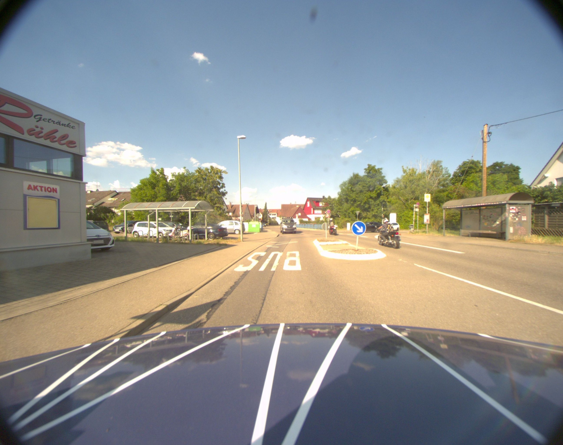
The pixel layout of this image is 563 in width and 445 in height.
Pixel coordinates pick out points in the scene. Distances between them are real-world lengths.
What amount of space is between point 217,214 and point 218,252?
87.2ft

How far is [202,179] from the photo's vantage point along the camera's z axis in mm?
36134

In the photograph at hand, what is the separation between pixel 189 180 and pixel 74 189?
3145 cm

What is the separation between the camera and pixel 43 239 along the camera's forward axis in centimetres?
583

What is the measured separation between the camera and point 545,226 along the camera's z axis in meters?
13.0

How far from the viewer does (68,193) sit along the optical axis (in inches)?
251

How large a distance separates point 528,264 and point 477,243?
578 centimetres

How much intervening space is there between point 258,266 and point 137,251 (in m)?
6.95

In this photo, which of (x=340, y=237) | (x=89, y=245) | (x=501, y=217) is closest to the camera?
(x=89, y=245)

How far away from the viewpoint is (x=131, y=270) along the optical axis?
6599mm

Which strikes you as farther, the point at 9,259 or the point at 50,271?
the point at 50,271

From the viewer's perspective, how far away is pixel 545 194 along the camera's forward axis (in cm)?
1332

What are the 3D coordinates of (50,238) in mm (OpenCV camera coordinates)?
(-7010, 421, 5959)

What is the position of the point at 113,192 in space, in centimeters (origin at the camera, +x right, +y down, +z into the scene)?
(-4932, -933, 5773)

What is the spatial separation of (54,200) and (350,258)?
10.1m

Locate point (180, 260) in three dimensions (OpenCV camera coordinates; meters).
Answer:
(-4.39, 1.53, 8.46)

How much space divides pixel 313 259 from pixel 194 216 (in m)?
34.0

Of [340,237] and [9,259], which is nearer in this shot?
[9,259]

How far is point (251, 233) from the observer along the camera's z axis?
25165mm

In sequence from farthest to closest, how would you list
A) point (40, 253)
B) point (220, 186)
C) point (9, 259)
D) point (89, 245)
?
point (220, 186) > point (89, 245) > point (40, 253) > point (9, 259)

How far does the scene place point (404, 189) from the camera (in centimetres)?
4453

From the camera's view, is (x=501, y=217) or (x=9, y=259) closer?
(x=9, y=259)

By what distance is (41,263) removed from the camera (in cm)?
572
